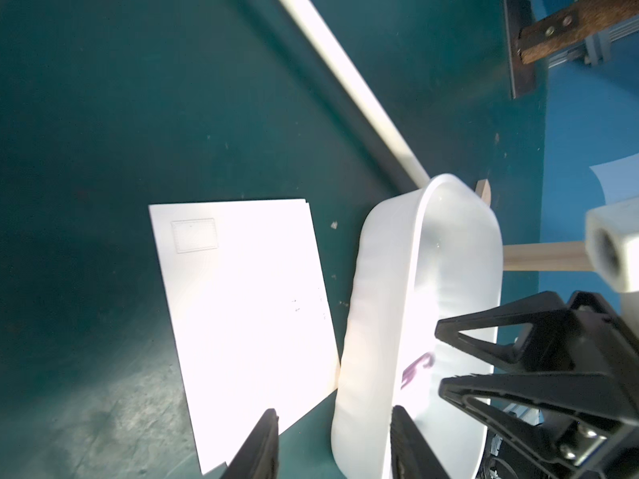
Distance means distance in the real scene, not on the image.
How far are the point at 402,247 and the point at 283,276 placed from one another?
80 millimetres

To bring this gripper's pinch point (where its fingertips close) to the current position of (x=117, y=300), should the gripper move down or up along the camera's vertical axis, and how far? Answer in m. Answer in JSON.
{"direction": "up", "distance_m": 0.029}

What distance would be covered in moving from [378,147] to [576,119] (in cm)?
62.0

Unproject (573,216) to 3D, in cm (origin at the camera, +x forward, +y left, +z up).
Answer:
(55.5, -55.5, 4.6)

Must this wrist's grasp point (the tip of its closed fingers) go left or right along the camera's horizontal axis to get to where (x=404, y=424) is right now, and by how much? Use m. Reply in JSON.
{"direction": "right", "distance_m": 0.020}

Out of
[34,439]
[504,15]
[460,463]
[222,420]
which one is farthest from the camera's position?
[504,15]

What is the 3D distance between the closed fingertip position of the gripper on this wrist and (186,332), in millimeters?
92

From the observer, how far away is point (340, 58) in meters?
0.175

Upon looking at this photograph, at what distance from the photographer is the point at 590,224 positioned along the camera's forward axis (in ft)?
0.399

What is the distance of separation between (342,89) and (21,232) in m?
0.195

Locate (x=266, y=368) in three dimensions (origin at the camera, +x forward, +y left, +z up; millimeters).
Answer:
(171, 34, -78)

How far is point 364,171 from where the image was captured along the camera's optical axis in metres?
0.225

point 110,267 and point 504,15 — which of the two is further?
point 504,15

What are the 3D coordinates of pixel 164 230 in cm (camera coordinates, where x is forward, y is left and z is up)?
(13.9, 7.7, 0.4)

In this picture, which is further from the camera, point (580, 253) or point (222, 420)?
point (580, 253)

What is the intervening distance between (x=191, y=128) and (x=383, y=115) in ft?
0.427

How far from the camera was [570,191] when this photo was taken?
560 mm

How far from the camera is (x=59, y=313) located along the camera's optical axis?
11.7cm

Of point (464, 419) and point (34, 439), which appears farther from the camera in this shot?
point (464, 419)

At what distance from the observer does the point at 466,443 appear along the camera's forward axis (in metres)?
0.238

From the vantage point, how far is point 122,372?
0.421 ft

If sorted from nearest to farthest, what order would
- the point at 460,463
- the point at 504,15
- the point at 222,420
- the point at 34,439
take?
the point at 34,439
the point at 222,420
the point at 460,463
the point at 504,15

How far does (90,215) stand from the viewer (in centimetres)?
12.3

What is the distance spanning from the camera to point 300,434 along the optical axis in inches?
7.34

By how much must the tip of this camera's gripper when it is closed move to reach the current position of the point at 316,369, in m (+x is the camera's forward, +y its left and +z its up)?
(0.102, 0.007, -0.035)

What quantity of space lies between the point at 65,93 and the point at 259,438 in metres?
0.146
